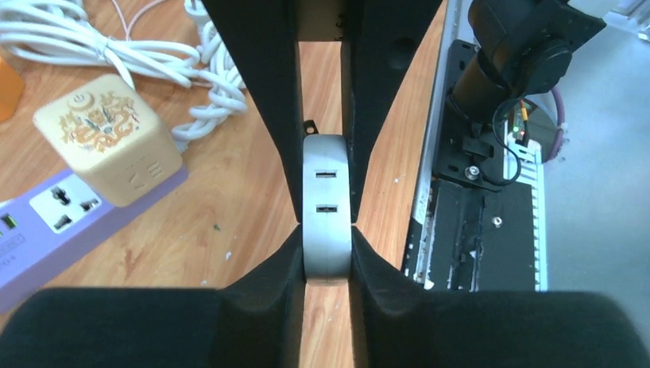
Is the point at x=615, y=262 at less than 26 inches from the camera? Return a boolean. true
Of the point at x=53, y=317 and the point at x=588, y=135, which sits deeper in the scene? the point at x=588, y=135
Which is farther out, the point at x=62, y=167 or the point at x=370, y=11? the point at x=62, y=167
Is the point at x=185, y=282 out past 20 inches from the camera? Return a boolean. false
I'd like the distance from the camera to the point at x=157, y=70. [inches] approximately 11.7 inches
